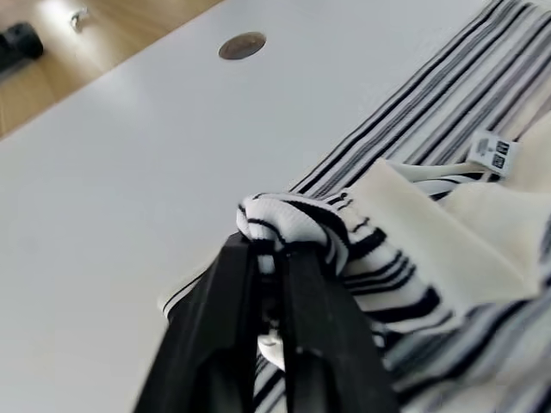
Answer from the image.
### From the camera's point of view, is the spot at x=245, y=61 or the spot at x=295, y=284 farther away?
the spot at x=245, y=61

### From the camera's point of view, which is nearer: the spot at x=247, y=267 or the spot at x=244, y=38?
the spot at x=247, y=267

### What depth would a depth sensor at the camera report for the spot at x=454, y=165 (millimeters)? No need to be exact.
143 mm

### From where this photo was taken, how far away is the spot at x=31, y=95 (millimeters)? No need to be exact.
331 mm

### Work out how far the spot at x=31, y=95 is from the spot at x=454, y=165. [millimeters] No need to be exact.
474 mm

